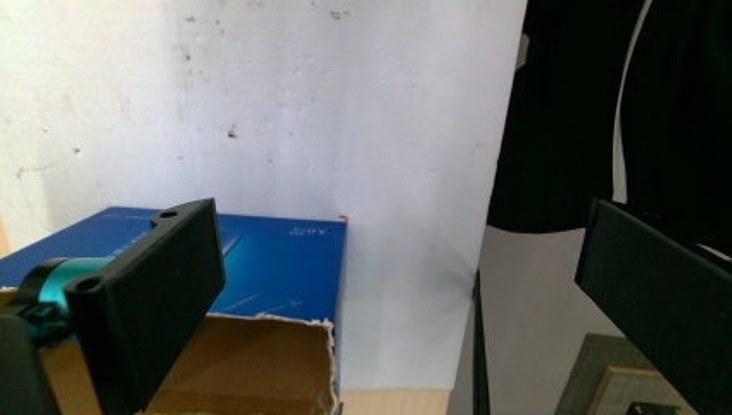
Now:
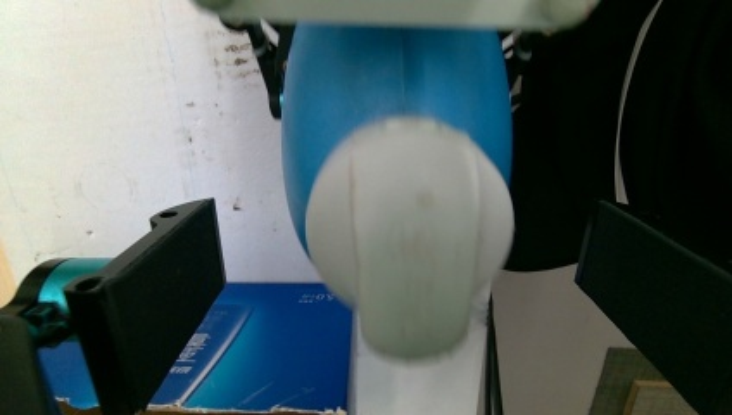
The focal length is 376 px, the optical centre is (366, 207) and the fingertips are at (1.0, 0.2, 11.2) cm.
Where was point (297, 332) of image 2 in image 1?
[287, 257]
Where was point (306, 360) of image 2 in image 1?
[294, 279]
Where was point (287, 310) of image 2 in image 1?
[278, 239]
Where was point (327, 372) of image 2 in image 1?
[315, 290]
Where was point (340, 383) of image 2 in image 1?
[328, 299]
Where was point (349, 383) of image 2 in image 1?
[337, 302]
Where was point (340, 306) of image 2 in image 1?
[332, 239]
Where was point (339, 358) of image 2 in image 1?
[328, 280]
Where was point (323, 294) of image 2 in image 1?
[314, 229]
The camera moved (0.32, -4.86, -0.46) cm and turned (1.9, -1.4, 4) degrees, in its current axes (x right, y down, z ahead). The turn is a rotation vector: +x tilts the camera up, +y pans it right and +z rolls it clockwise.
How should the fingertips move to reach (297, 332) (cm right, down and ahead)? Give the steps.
Same point in image 1: (287, 257)
Lens distortion: small
Without the rotation = (287, 257) rotated by (-1.9, 1.4, -4) degrees = (300, 275)
Disparity in y = 275 - 332 = -57 px
Pixels from centre = 275 - 207 = 68 px
Depth = (focal length * move down - pixels from centre * move ahead) / disparity = (376 * (-4.86) - 68 * (-0.46)) / (-57) = (-1827.36 - (-31.28)) / (-57) = -1796.08 / (-57) = 31.5 cm
Right of the camera = (x - centre x) * depth / focal length = (297 - 366) * 31.5 / 376 = -5.8 cm
Down from the camera = (y - centre y) * depth / focal length = (332 - 207) * 31.5 / 376 = 10.5 cm
Offset = (right, down, depth) - fingertips = (-5.8, 10.5, 31.5) - (1.0, 0.2, 11.2) = (-6.8, 10.3, 20.3) cm
Would the fingertips close on that exact spot? no
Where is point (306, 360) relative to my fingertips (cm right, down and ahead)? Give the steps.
Same point in image 1: (294, 279)
Lens distortion: small
Without the rotation = (294, 279) rotated by (-1.9, 1.4, -4) degrees = (309, 296)
Disparity in y = 296 - 360 = -64 px
Pixels from centre = 296 - 207 = 89 px
Depth = (focal length * move down - pixels from centre * move ahead) / disparity = (376 * (-4.86) - 89 * (-0.46)) / (-64) = (-1827.36 - (-40.94)) / (-64) = -1786.42 / (-64) = 27.9 cm
Right of the camera = (x - centre x) * depth / focal length = (306 - 366) * 27.9 / 376 = -4.5 cm
Down from the camera = (y - centre y) * depth / focal length = (360 - 207) * 27.9 / 376 = 11.4 cm
Offset = (right, down, depth) - fingertips = (-4.5, 11.4, 27.9) - (1.0, 0.2, 11.2) = (-5.5, 11.2, 16.7) cm
Would the fingertips close on that exact spot? no
